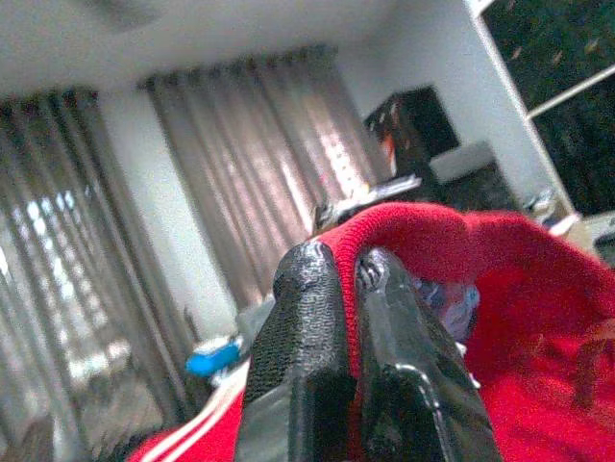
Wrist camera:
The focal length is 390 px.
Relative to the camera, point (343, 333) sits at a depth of 6.4cm.
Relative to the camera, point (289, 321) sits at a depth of 6.6cm.
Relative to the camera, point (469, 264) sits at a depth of 12.2cm.
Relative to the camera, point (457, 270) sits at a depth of 12.0cm.
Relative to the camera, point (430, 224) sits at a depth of 10.7cm.
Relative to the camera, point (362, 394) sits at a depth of 6.3cm.
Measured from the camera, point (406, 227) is 10.3cm away.
